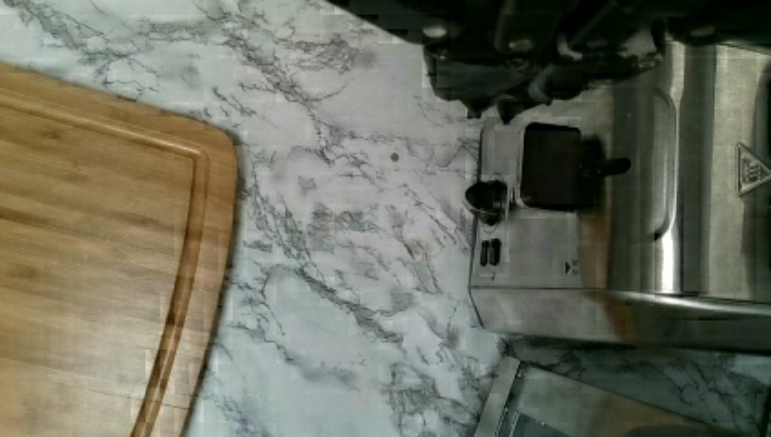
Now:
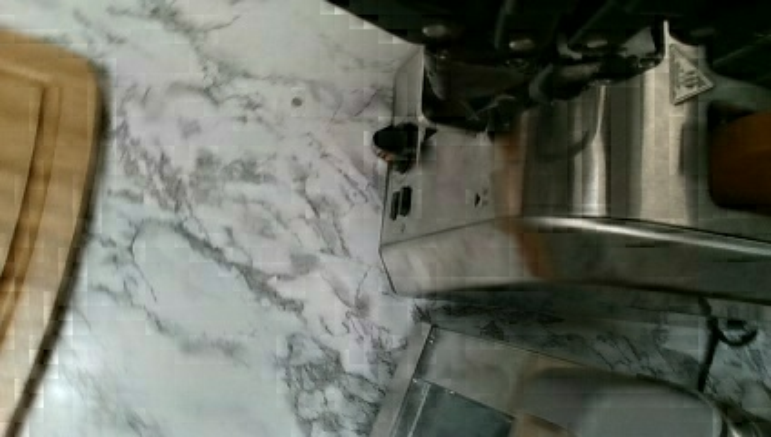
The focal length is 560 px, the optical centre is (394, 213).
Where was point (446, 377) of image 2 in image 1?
[533, 408]
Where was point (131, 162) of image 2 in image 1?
[262, 217]
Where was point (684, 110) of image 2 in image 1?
[748, 200]
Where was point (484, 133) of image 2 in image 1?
[573, 214]
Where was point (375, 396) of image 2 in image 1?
[466, 417]
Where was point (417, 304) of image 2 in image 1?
[502, 337]
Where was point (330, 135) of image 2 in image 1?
[423, 185]
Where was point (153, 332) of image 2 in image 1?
[282, 362]
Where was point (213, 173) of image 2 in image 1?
[327, 224]
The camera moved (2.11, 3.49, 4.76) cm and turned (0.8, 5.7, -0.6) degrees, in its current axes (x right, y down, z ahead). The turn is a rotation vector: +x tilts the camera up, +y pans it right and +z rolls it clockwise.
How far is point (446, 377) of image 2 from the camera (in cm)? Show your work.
Match in image 1: (533, 408)
Lens distortion: small
With the camera's turn undone = (533, 408) rotated by (-0.8, -5.7, 0.6) degrees = (474, 414)
Parallax in y = 414 - 377 = 37 px
Pixels from centre = 414 - 213 = 201 px
Depth = (focal length * move down - pixels from centre * move ahead) / parallax = (560 * 3.49 - 201 * 4.76) / 37 = (1954.4 - 956.76) / 37 = 997.64 / 37 = 27.0 cm
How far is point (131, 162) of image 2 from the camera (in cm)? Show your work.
Match in image 1: (262, 217)
Lens distortion: small
With the camera's turn undone = (262, 217) rotated by (-0.8, -5.7, 0.6) degrees = (201, 223)
Parallax in x = 201 - 131 = 70 px
Pixels from centre = 201 - 394 = -193 px
Depth = (focal length * move right - pixels from centre * move ahead) / parallax = (560 * 2.11 - (-193) * 4.76) / 70 = (1181.6 - (-918.68)) / 70 = 2100.28 / 70 = 30.0 cm
